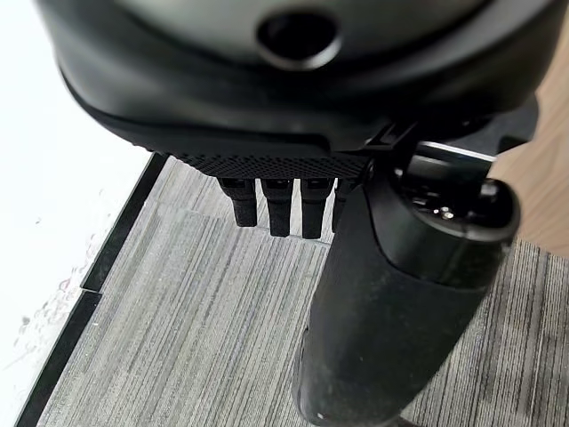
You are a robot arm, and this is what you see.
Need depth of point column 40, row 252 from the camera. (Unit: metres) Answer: Maybe 0.587m.
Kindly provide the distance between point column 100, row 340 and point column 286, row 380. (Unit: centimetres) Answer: I'd say 46.5cm.
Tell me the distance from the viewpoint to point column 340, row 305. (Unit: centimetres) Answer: That's 6.4cm.
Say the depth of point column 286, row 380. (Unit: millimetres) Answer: Close to 531mm.
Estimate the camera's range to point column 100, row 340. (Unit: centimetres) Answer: The camera is 64.5cm from point column 100, row 340.
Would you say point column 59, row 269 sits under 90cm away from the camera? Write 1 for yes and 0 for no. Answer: 1
